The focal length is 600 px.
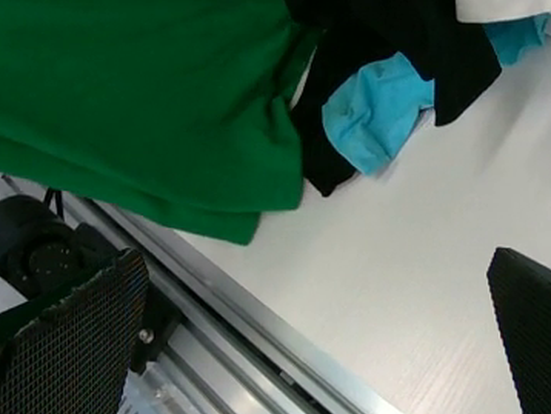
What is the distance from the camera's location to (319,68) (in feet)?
1.797

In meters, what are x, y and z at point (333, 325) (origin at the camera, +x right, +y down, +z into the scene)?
(0.047, 0.095, 0.484)

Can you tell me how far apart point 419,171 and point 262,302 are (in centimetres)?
17.5

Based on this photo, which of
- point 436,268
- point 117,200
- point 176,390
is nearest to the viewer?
point 436,268

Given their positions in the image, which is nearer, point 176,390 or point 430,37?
point 430,37

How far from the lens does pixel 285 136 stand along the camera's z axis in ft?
1.779

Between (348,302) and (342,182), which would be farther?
(342,182)

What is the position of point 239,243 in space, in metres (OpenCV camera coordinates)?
(-0.032, 0.034, 0.560)

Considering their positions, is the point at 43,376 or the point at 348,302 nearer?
the point at 43,376

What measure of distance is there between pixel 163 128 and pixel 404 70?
20.8 cm

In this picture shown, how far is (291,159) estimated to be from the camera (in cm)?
53.8

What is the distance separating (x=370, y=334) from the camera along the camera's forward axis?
0.463 metres

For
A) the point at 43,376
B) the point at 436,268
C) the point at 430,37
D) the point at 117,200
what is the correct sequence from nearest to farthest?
the point at 43,376 → the point at 430,37 → the point at 436,268 → the point at 117,200

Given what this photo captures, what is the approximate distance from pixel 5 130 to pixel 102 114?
0.069m

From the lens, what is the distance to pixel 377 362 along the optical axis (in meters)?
0.451

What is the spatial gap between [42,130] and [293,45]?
0.749 feet

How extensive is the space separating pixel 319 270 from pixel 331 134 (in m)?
0.117

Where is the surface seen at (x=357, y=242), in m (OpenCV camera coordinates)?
(0.069, 0.029, 0.500)

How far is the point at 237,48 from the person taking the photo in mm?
513

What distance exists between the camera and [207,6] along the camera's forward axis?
48.6cm

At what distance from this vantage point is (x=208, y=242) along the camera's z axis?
1.936 feet

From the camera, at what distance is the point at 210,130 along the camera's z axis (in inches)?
20.45

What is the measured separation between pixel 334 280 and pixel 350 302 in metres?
0.024
